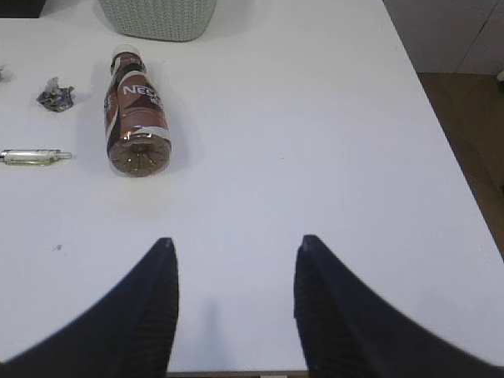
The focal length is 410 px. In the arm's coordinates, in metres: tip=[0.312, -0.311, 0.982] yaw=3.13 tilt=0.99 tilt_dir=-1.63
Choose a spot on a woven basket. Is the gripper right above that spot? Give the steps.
Woven basket: pixel (156, 16)
Spot straight below the gripper: (212, 352)
Error right in the image: about -0.073 m
Error up in the image: about 0.373 m
Image right, in the arm's axes = (cos(yaw), sin(yaw)) = (cos(3.13), sin(3.13)) = (-1.000, 0.012)
Image up, in the arm's axes = (-sin(yaw), cos(yaw)) = (-0.012, -1.000)
Move = error right * image right + error up * image up = -0.073 * (-1.000, 0.012) + 0.373 * (-0.012, -1.000) = (0.069, -0.374) m
Target = tip + move = (0.312, -0.311) + (0.069, -0.374) = (0.381, -0.685) m
Length of the move = sqrt(0.069^2 + (-0.374)^2) = 0.380 m
Lined up (within 0.02 m)? 0.380 >= 0.02, so no
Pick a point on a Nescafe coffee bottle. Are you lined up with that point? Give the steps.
Nescafe coffee bottle: pixel (137, 116)
Spot straight below the gripper: (212, 352)
Error right in the image: about -0.071 m
Error up in the image: about 0.191 m
Image right, in the arm's axes = (cos(yaw), sin(yaw)) = (cos(3.13), sin(3.13)) = (-1.000, 0.012)
Image up, in the arm's axes = (-sin(yaw), cos(yaw)) = (-0.012, -1.000)
Move = error right * image right + error up * image up = -0.071 * (-1.000, 0.012) + 0.191 * (-0.012, -1.000) = (0.069, -0.192) m
Target = tip + move = (0.312, -0.311) + (0.069, -0.192) = (0.381, -0.503) m
Length of the move = sqrt(0.069^2 + (-0.192)^2) = 0.204 m
Lined up (within 0.02 m)? 0.204 >= 0.02, so no
